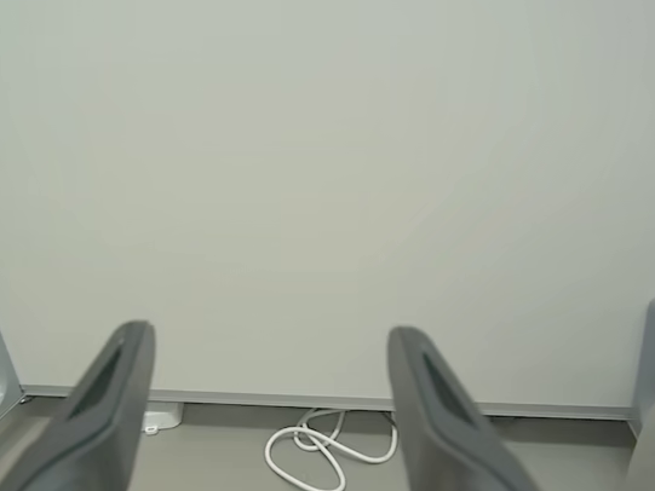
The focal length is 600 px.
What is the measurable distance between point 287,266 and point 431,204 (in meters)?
0.197

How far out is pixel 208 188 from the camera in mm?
748

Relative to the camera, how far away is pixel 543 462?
794 mm

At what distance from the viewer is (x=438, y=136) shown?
2.242ft

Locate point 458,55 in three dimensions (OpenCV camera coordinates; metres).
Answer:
(0.133, -0.196, 0.652)

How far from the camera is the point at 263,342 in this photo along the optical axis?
0.822 meters

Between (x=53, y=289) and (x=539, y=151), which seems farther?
(x=53, y=289)

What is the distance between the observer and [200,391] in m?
0.871

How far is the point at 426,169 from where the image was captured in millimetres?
699

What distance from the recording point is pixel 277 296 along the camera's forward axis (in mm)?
791

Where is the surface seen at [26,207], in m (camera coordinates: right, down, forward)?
(-0.421, -0.054, 0.802)

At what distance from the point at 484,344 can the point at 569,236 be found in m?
0.168

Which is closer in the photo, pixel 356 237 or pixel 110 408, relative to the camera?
pixel 110 408

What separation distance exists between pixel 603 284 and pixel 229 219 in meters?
0.457

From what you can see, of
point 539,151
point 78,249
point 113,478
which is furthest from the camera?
point 78,249

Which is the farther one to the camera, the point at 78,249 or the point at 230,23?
the point at 78,249

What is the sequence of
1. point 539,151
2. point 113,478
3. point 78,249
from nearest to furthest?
point 113,478
point 539,151
point 78,249

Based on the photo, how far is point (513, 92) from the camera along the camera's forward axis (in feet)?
2.153

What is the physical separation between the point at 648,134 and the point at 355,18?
32.7 centimetres

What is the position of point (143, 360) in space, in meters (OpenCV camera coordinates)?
(-0.030, 0.019, 0.094)

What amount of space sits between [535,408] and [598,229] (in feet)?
0.837

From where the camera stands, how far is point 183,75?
0.701 meters

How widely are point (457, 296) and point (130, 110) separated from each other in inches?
18.23
